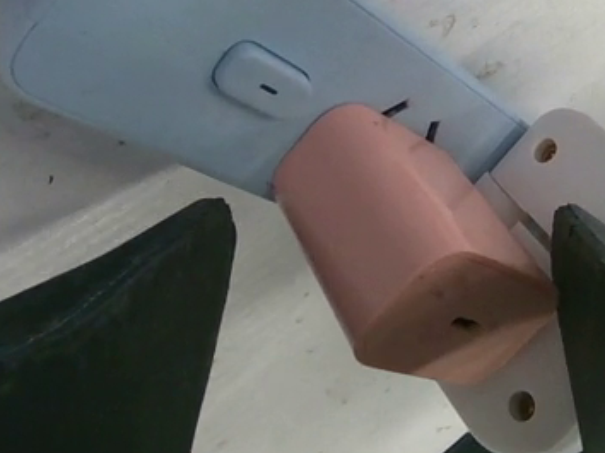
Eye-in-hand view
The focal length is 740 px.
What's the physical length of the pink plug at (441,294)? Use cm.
It's about 5.8 cm long.
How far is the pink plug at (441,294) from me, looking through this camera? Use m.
0.123 m or so.
